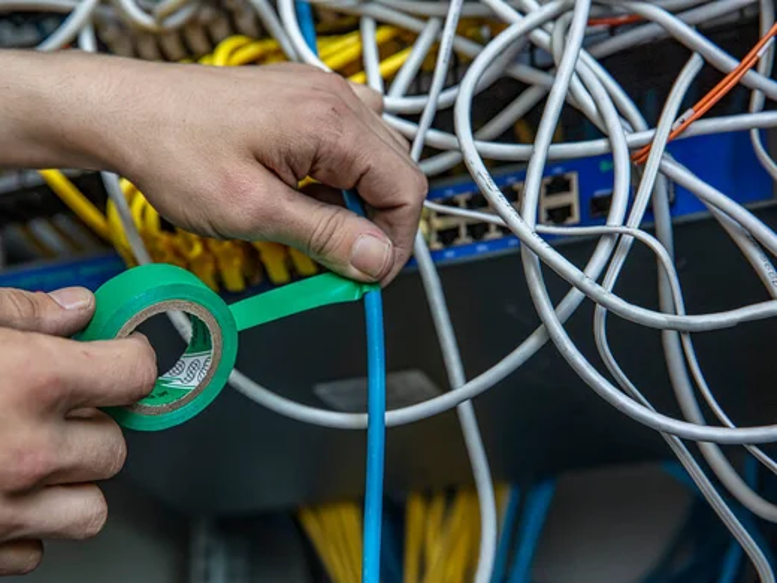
The distance between the camera and the blue equipment panel at (592, 186) comes out to 67 centimetres.
The estimated depth of the green insulating tape at (205, 332) from the camera is 64 centimetres.
The maximum extent of the green insulating tape at (205, 332) is roughly 13 centimetres.
